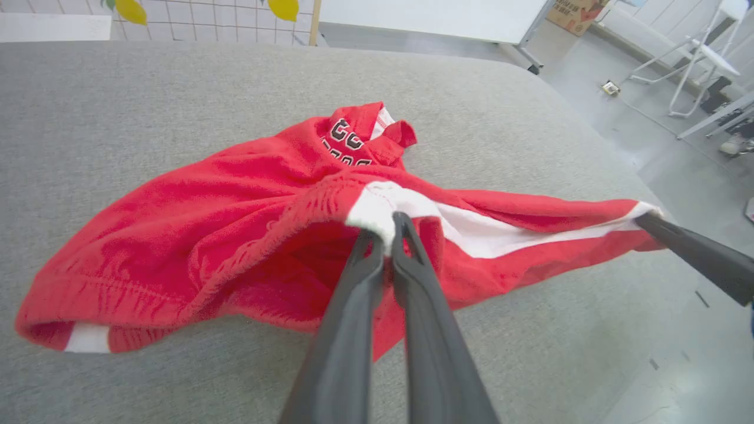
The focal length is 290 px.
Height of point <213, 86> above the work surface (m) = 0.000
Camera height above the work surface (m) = 0.189
